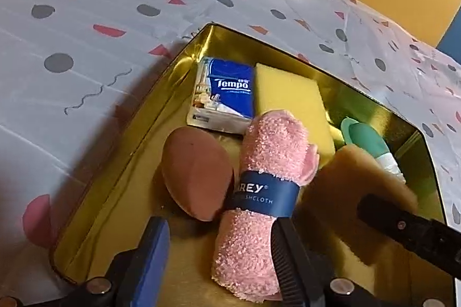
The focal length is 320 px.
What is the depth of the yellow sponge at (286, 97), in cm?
29.2
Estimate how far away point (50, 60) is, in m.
0.270
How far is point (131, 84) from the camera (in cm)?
28.6
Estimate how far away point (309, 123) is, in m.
0.273
